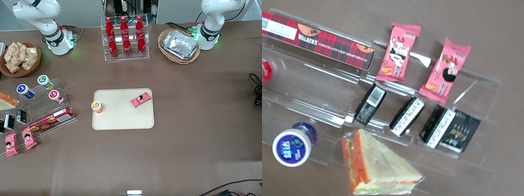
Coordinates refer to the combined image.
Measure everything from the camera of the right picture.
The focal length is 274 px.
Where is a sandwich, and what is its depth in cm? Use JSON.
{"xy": [378, 165], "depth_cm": 41.2}
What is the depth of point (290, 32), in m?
0.498
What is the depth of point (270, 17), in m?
0.495
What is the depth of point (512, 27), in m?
0.583
